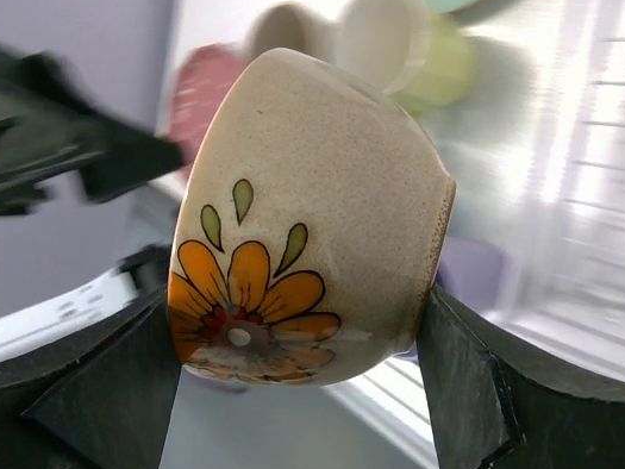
### Zoomed in at the top of this image and scrolling down, which of the orange flower @ (245, 327) or the cream mug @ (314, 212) comes into view first?
The cream mug.

### To swap the orange flower @ (245, 327) and the yellow cup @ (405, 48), which way should someone at the camera slide the orange flower @ (245, 327), right or left?
Right.

### If this photo were flipped vertically, top to bottom, would the yellow cup be on the right or left side of the orange flower @ (245, 327)?
Right.

### If a robot cleared objects in order of distance from the camera, nearest first, would the orange flower @ (245, 327) be cleared before the yellow cup?
Yes.

